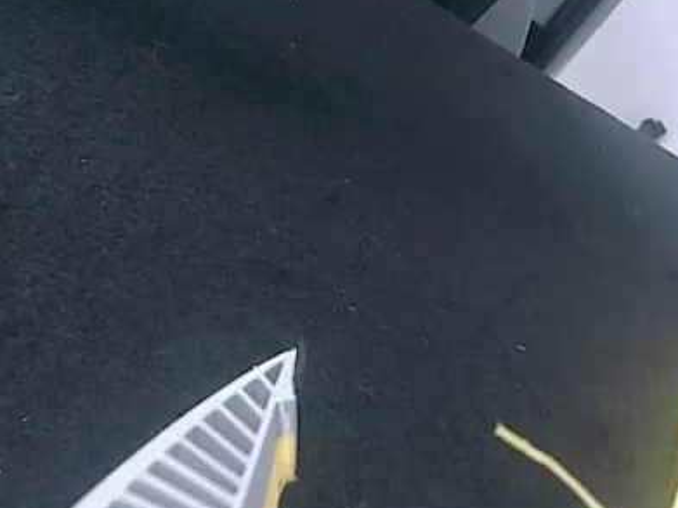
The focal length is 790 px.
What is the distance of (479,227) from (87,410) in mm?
168

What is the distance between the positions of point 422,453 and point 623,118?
172.8 centimetres

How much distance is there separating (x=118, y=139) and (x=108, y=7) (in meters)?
0.064

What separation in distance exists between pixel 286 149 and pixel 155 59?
0.055 metres

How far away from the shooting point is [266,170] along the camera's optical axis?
0.887 feet

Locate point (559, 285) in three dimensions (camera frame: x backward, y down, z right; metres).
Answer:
(-0.309, 0.013, 0.088)

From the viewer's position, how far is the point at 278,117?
29.1 centimetres

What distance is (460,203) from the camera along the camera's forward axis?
1.019 feet

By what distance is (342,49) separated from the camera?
337 mm

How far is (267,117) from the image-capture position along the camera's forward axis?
28.8 centimetres

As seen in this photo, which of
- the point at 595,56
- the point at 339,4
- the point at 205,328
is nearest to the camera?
the point at 205,328

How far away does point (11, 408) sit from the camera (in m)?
0.187

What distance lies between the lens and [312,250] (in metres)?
0.258

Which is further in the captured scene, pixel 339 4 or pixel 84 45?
pixel 339 4

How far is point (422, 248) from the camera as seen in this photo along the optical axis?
0.931ft

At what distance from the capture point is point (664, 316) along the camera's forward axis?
13.02 inches

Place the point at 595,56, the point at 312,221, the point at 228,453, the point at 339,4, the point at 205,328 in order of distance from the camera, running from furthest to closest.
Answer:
the point at 595,56, the point at 339,4, the point at 312,221, the point at 205,328, the point at 228,453

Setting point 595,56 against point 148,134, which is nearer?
point 148,134

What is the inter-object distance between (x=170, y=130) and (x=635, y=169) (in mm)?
248

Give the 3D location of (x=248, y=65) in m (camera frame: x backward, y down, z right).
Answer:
(-0.301, -0.072, -0.034)

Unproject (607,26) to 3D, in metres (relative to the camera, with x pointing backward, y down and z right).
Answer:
(-1.709, -0.505, 0.596)

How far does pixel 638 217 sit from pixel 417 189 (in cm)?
13.2

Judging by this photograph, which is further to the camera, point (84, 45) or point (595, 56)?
point (595, 56)
